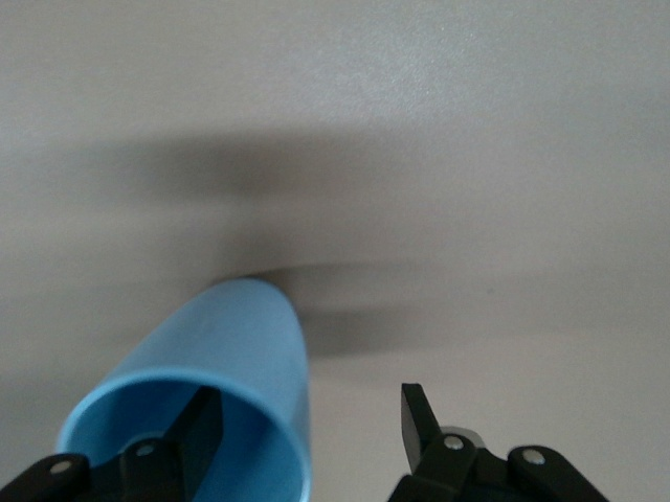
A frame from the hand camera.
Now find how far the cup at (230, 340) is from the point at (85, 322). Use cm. I'd say 13.6 centimeters.
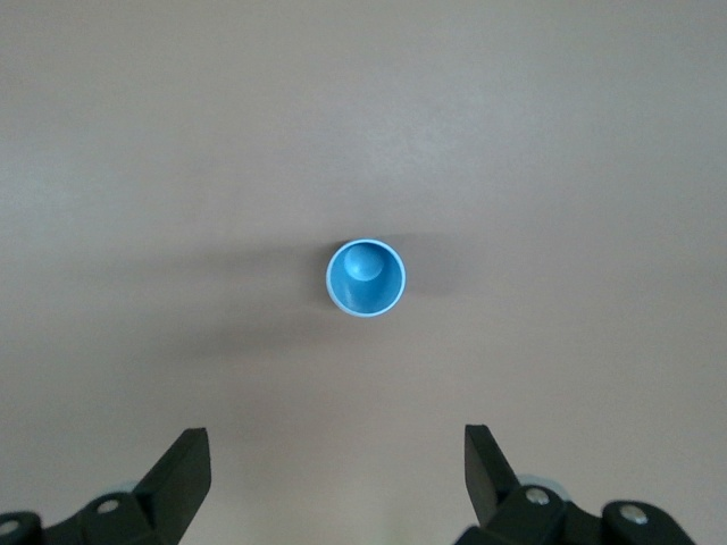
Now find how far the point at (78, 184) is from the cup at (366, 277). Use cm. I'd say 35.8 centimeters.
